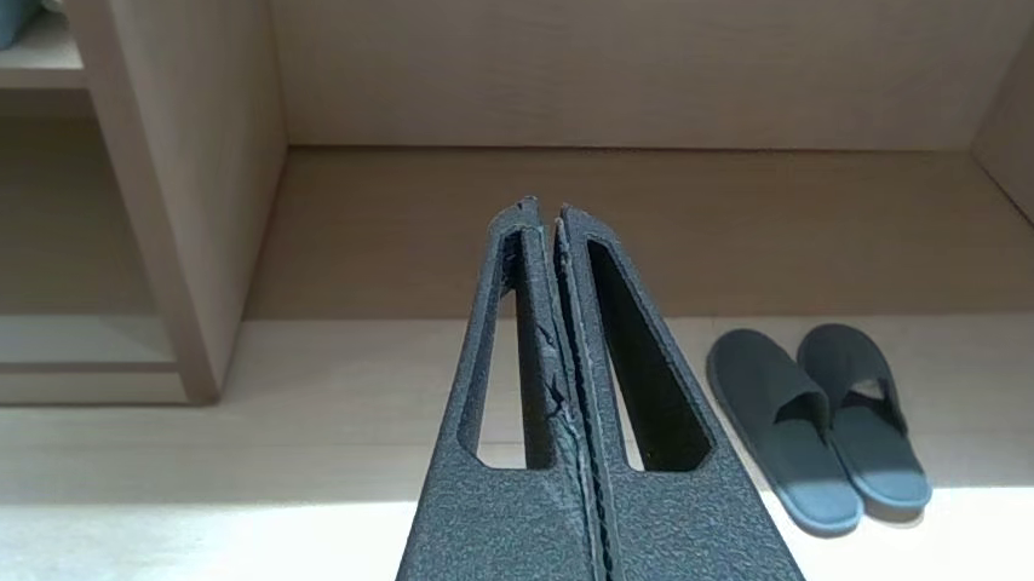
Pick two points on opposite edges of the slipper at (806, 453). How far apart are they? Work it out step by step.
Real size ~ 26.2 cm
Edges: (730, 332), (853, 528)
Size in the image = sqrt((853 - 730)**2 + (528 - 332)**2) = 231 px
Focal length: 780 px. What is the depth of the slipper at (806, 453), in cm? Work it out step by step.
Distance from the camera = focal length * real size / size in the image = 780 * 26.2 / 231 = 88.5 cm
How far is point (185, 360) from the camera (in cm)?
85.0
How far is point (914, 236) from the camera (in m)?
1.164
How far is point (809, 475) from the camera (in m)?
0.834
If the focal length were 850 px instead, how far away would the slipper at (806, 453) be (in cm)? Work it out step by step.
Distance from the camera = focal length * real size / size in the image = 850 * 26.2 / 231 = 96.4 cm
